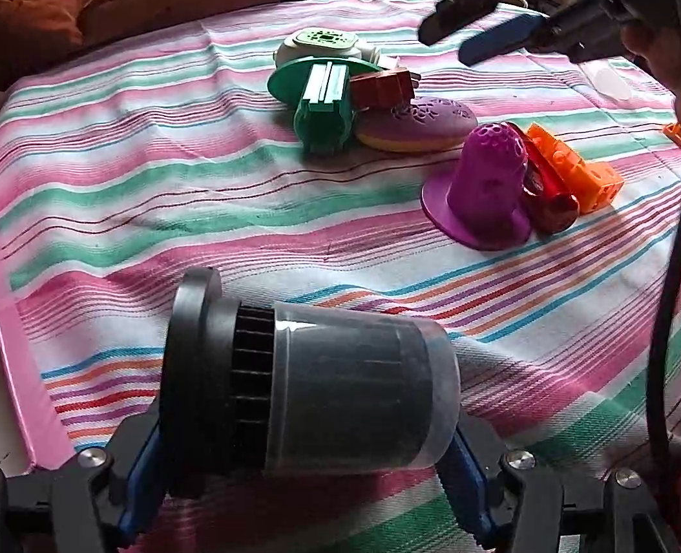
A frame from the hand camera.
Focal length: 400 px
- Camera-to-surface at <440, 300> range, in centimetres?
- About 14.9 centimeters.
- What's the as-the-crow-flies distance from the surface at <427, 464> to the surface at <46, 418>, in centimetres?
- Best guess: 10.9 centimeters.
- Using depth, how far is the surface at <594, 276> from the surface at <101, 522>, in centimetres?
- ~20.5 centimeters
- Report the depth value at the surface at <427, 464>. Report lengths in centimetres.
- Roughly 9.0 centimeters.
